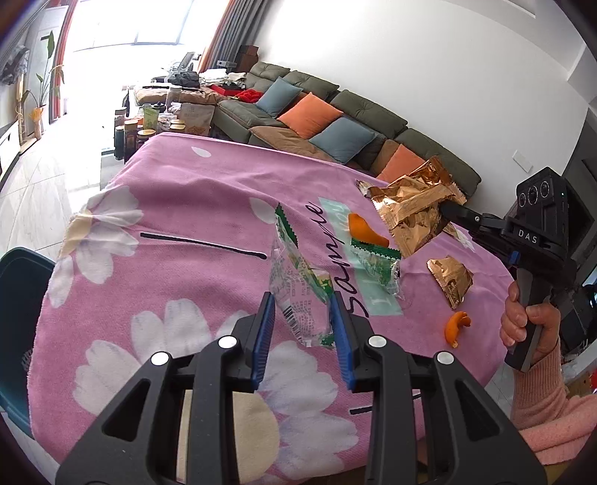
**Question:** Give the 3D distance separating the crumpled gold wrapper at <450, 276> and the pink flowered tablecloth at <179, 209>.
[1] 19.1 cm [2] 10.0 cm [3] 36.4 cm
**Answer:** [3] 36.4 cm

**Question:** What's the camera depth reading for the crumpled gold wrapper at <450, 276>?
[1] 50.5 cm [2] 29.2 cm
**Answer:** [2] 29.2 cm

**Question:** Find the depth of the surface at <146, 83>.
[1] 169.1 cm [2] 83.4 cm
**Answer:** [1] 169.1 cm

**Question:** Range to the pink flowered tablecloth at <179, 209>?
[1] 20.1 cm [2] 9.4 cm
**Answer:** [1] 20.1 cm

